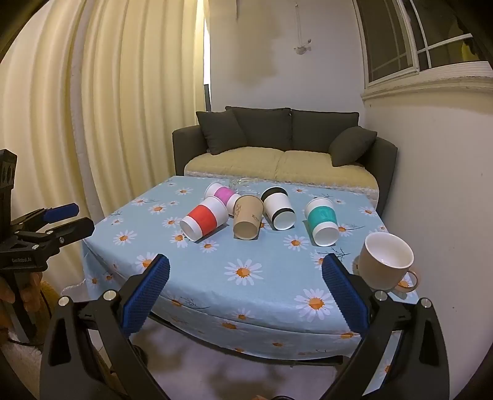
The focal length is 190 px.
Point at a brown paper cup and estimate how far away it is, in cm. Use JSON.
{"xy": [249, 207], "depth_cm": 40.3}
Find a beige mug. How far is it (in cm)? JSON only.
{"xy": [385, 257], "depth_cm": 25.0}
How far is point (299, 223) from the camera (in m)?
0.44
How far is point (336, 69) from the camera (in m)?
1.12
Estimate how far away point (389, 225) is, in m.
0.79
